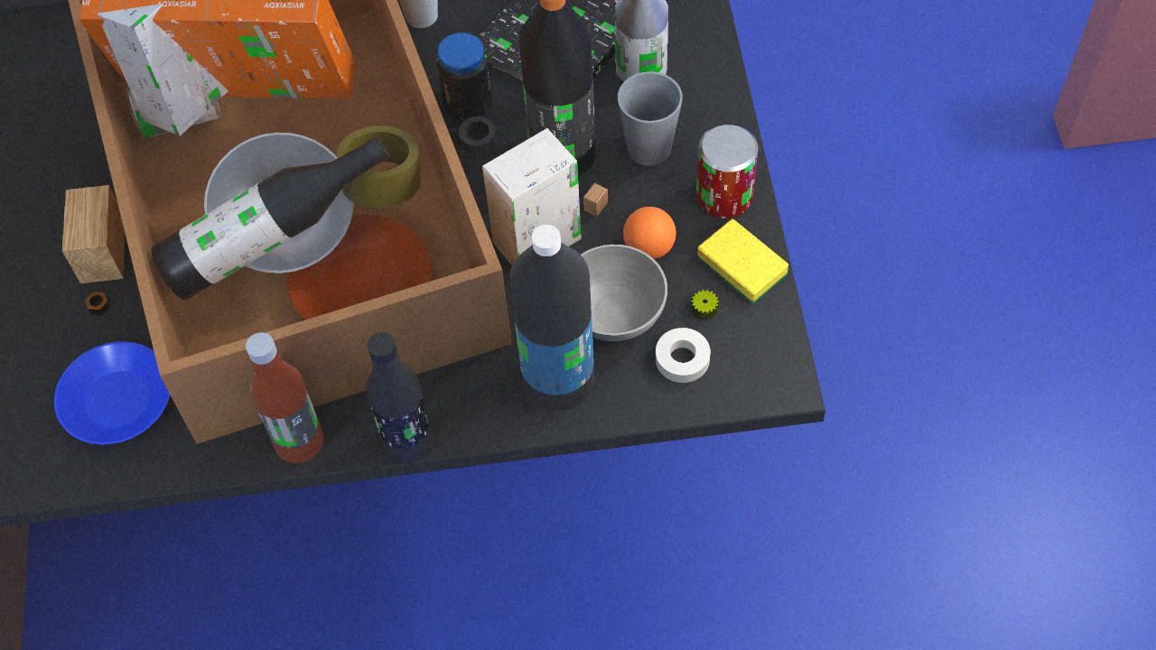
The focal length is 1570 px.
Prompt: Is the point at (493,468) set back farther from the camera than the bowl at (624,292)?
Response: Yes

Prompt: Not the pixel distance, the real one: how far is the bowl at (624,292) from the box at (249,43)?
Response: Around 1.8ft

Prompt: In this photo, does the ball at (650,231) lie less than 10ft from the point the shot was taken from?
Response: Yes

